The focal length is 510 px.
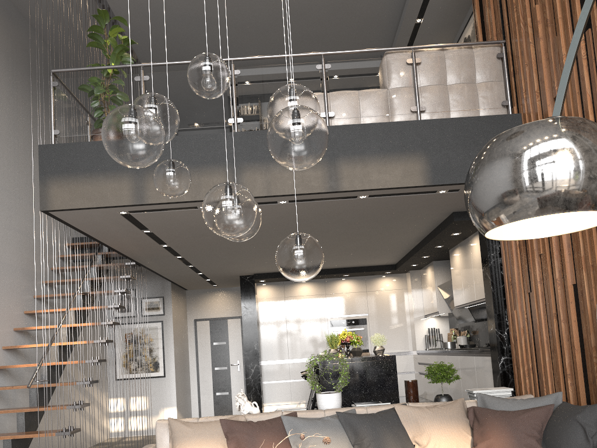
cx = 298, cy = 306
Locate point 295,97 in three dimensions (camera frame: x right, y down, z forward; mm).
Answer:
(-11, -888, 2159)

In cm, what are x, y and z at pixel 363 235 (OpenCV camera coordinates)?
(81, -89, 633)

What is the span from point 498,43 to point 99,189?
386cm

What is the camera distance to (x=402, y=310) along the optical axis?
360 inches

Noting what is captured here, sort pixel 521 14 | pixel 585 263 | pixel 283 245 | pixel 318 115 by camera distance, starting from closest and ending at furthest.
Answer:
pixel 318 115 → pixel 283 245 → pixel 585 263 → pixel 521 14

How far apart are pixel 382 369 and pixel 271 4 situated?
5088mm

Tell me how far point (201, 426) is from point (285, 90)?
2429mm

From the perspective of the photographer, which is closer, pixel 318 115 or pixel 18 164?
pixel 318 115

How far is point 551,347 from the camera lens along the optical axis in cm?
431

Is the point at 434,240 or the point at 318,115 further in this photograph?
the point at 434,240

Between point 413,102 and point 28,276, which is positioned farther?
point 28,276

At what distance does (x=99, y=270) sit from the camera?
7219 millimetres

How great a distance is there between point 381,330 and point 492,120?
503 centimetres

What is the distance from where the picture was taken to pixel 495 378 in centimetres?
527

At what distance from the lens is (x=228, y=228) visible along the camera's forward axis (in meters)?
2.15

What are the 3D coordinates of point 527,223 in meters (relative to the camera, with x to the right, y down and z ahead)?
(0.56, -0.20, 1.24)

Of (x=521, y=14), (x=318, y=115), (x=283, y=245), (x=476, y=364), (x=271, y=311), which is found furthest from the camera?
(x=271, y=311)

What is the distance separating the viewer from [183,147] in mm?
4529

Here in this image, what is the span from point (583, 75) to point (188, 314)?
317 inches

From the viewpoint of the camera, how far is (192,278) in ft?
28.9

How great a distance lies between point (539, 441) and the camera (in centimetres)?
332

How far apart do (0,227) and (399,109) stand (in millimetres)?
4654

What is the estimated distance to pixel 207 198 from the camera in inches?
84.4
